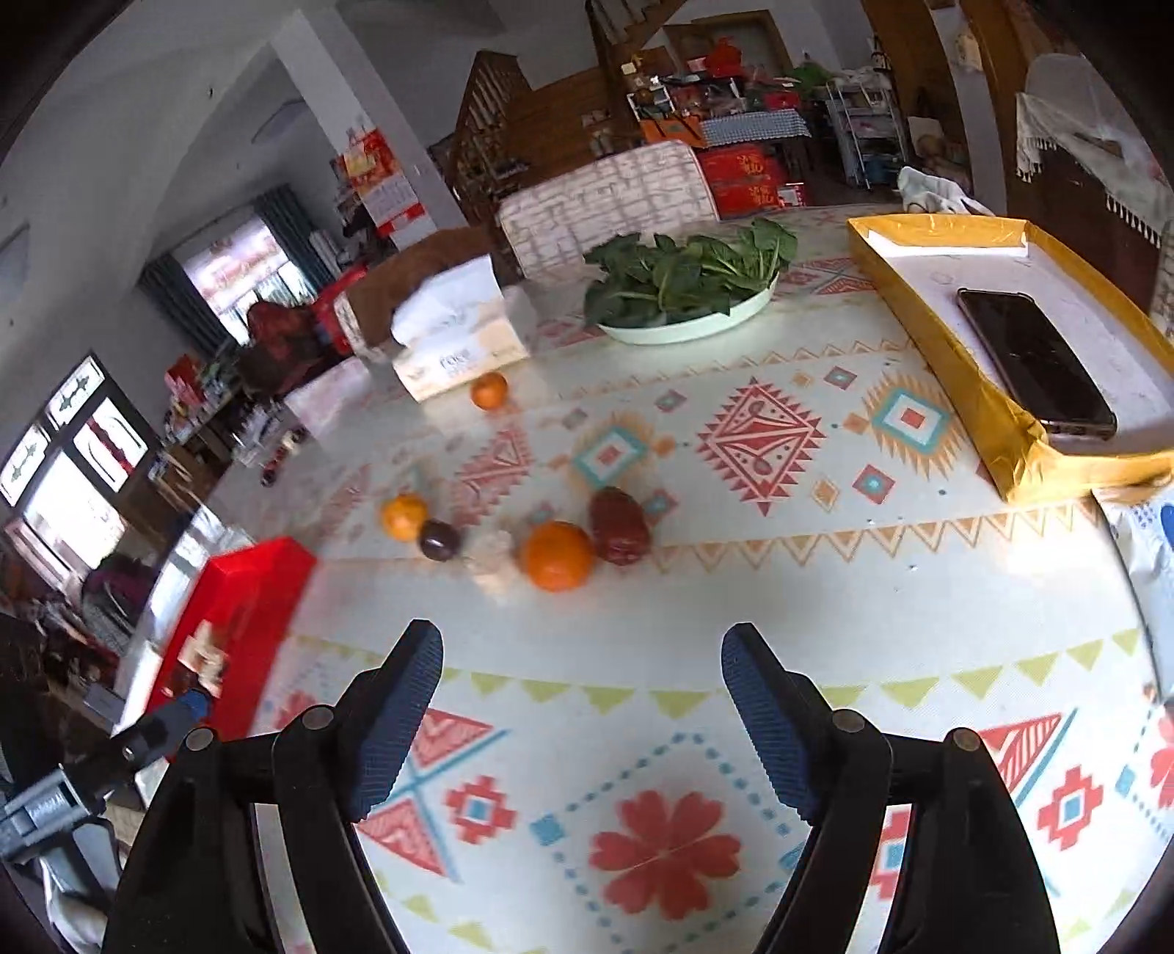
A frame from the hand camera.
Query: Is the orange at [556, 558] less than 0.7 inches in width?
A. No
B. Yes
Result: A
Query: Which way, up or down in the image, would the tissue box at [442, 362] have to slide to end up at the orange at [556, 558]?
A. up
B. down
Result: B
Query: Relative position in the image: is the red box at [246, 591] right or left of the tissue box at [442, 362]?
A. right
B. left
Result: B
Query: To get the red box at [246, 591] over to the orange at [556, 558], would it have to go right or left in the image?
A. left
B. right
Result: B
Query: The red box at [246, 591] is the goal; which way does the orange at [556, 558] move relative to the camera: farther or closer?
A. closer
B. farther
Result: B
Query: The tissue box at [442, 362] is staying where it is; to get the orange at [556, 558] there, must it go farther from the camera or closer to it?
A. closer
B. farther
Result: B
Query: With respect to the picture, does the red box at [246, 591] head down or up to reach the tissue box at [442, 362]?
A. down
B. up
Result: B
